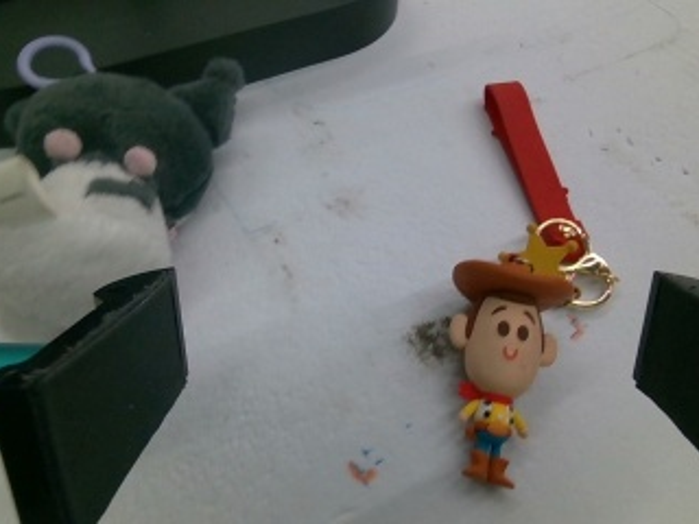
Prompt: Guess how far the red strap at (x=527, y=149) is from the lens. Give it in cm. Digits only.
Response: 22.1

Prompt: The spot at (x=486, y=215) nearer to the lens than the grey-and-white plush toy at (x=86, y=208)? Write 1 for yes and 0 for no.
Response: 0

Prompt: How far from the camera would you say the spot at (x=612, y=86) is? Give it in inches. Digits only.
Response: 10.7

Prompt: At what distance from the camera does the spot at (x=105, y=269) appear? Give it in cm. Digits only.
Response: 13.5

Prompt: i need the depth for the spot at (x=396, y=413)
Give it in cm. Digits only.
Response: 15.9

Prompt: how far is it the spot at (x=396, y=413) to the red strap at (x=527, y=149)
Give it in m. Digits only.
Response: 0.139

